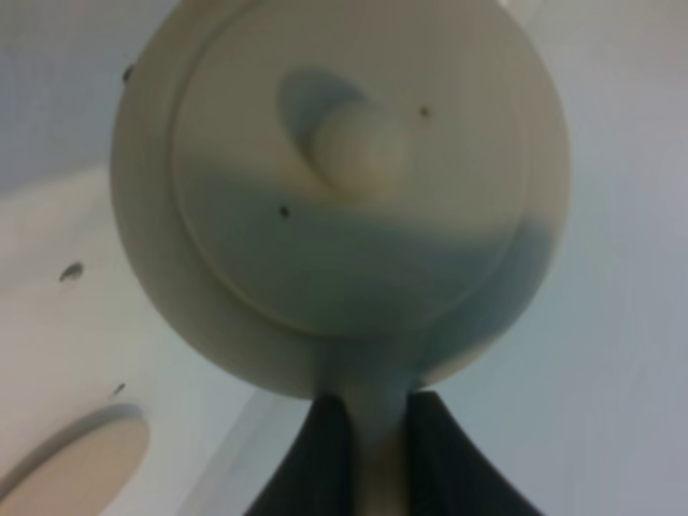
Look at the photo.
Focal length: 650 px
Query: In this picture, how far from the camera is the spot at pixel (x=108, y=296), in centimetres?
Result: 27.4
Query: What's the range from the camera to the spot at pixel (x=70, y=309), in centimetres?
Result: 25.9
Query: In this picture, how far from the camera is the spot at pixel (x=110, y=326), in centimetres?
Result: 28.7
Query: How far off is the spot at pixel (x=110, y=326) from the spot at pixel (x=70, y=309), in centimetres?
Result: 3.0
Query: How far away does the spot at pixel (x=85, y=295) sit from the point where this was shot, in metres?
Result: 0.261
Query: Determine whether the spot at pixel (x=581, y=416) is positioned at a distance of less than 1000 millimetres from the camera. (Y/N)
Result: Y
